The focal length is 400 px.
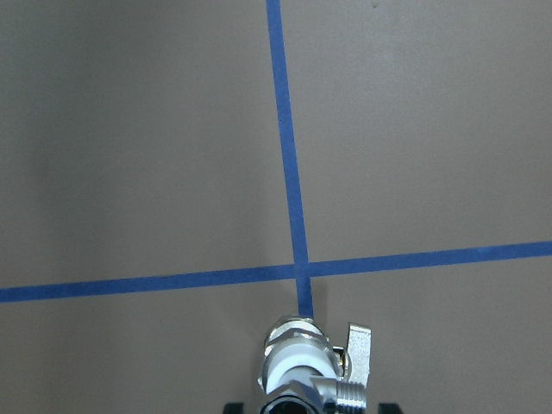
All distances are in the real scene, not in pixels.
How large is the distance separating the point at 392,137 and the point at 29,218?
267 mm

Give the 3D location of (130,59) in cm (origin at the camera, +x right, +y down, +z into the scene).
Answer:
(-10.7, -10.9, 29.5)

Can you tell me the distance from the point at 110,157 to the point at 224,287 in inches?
4.93

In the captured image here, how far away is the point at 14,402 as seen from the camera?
277 mm

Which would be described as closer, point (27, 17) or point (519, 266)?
point (519, 266)

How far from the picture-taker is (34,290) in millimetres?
283

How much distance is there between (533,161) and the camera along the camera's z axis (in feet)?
0.931

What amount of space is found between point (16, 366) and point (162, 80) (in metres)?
0.228

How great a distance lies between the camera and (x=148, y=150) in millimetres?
290

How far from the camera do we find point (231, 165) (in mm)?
288

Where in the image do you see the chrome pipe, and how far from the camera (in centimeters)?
[342,398], 16.9 centimeters

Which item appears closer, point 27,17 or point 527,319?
point 527,319

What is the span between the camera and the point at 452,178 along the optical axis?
284 millimetres

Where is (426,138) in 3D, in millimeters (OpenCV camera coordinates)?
(109, -49, 287)

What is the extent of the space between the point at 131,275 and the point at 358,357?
163 mm

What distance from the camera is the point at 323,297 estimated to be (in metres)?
0.279

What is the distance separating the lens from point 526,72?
289 millimetres
